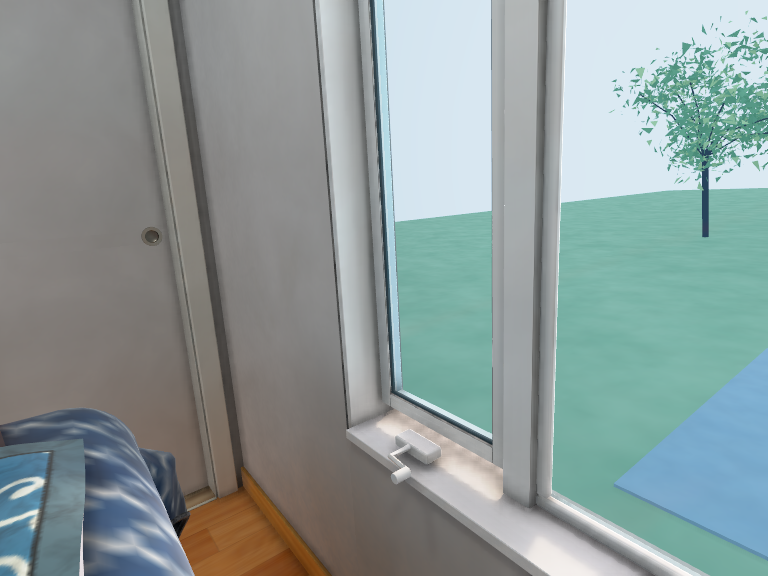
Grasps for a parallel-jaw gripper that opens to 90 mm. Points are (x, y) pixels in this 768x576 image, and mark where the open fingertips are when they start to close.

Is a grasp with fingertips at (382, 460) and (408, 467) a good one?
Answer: Yes

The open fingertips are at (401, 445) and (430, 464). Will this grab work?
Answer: No

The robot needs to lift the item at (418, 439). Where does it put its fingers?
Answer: [[386, 445], [413, 463]]

